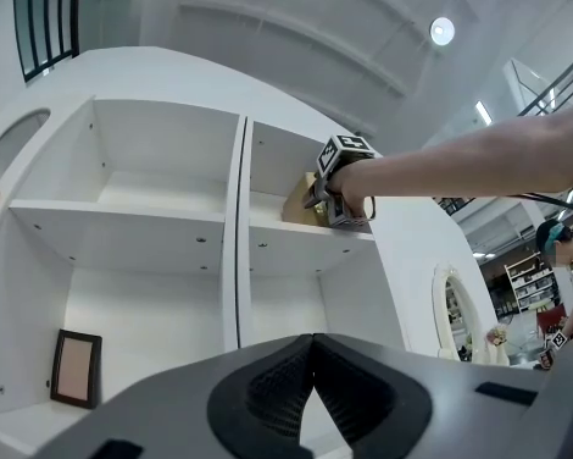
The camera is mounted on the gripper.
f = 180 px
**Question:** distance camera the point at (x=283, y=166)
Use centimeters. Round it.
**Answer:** 55

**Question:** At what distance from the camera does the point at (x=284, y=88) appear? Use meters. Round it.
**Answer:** 3.54

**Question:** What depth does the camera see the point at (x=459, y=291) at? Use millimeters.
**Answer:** 813

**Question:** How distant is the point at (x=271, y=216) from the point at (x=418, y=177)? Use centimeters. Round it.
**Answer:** 45

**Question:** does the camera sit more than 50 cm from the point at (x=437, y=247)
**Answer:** Yes.

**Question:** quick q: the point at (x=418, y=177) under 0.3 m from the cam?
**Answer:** Yes.

